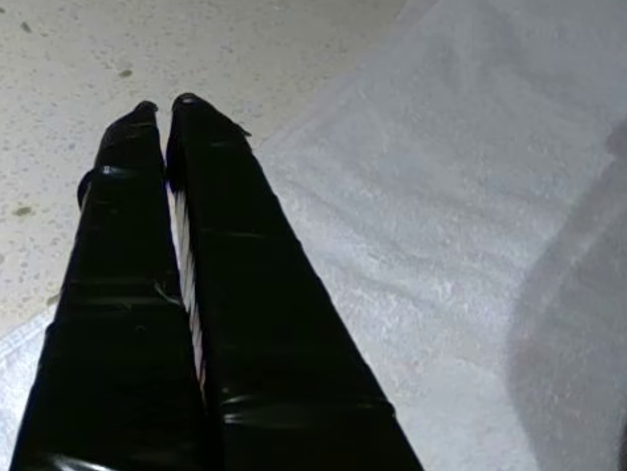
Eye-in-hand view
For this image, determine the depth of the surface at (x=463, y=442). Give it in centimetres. 35.4 centimetres
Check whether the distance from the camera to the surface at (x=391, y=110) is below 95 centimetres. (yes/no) yes
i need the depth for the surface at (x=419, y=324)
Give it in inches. 15.2 inches
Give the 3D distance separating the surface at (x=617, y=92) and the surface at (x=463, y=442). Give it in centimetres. 24.3 centimetres
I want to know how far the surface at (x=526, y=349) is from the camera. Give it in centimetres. 38.8 centimetres
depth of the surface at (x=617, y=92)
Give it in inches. 20.0 inches
